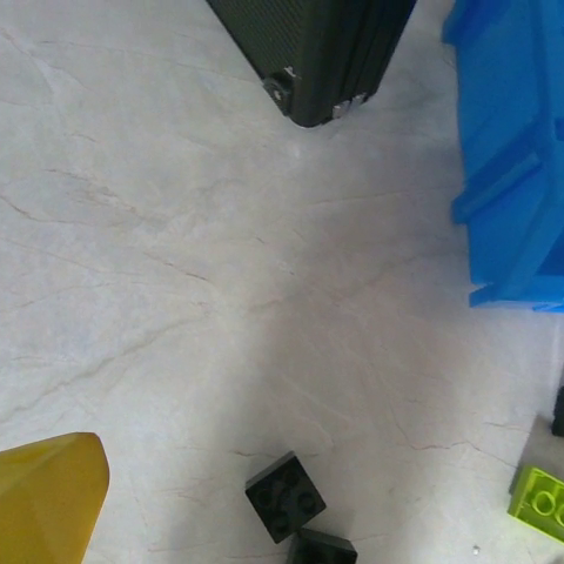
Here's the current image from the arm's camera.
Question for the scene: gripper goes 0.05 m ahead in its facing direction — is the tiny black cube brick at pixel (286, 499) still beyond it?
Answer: yes
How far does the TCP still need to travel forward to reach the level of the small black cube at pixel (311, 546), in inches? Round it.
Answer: 3 in
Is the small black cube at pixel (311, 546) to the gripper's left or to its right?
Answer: left
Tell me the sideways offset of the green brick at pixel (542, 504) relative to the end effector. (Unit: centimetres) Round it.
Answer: right 12 cm
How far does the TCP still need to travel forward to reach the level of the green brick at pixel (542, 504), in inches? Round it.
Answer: 5 in
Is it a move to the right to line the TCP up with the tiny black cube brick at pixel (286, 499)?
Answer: no
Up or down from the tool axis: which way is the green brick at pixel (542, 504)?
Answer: down
